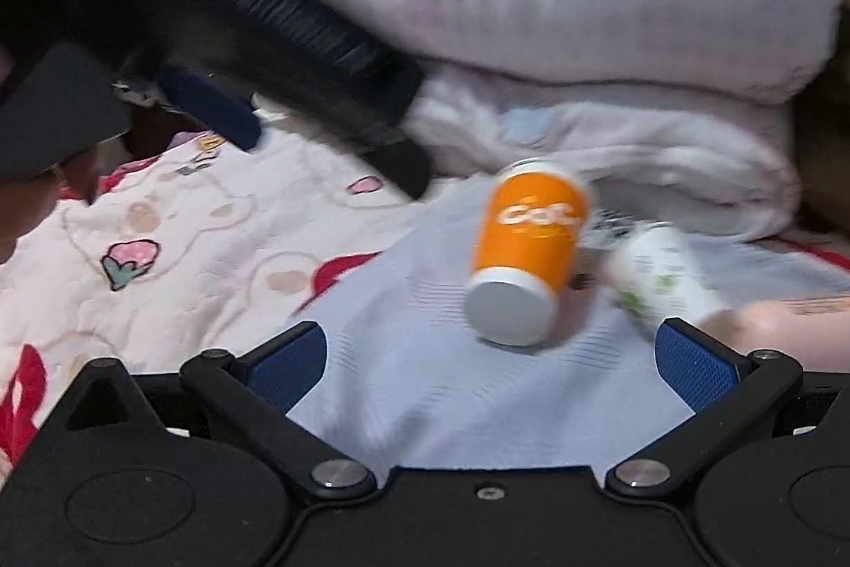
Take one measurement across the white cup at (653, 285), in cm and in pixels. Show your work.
True size ~ 6.1 cm
Opposite edges: (621, 306), (695, 258)
Size in pixels = sqrt((695 - 621)**2 + (306 - 258)**2) = 88 px
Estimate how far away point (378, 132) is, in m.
0.131
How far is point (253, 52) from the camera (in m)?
0.107
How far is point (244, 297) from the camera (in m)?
0.388
